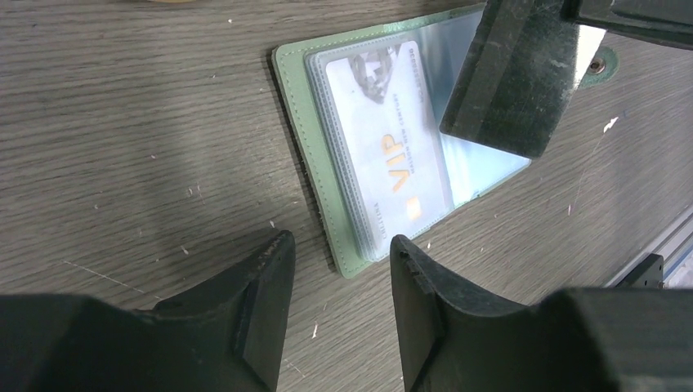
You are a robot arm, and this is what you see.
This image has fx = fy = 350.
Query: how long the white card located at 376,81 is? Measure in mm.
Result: 86
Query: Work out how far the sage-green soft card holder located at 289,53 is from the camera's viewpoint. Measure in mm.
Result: 136
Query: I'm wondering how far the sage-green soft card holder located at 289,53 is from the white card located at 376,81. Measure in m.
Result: 0.039
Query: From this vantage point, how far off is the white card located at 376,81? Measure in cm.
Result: 15.3
